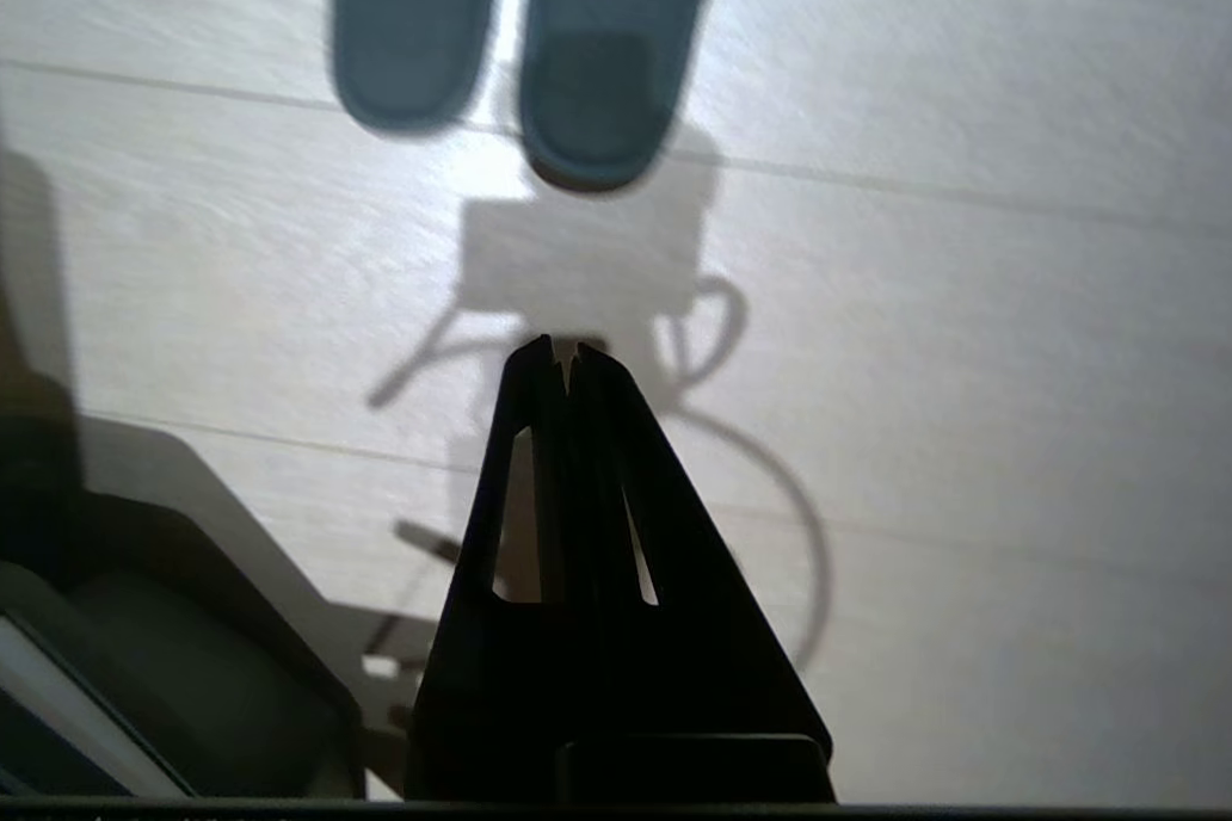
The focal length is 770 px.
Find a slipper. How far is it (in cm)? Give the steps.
Location: (408, 5)
Opposite edges: (333, 46), (484, 46)
Span in pixels = 484 - 333 = 151 px
Physical span ≈ 7.6 cm
Distance from the camera = focal length × physical span / span in pixels = 770 × 7.6 / 151 = 38.8 cm
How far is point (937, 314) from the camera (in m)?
0.415
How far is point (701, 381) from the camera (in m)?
0.436
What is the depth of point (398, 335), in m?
0.443
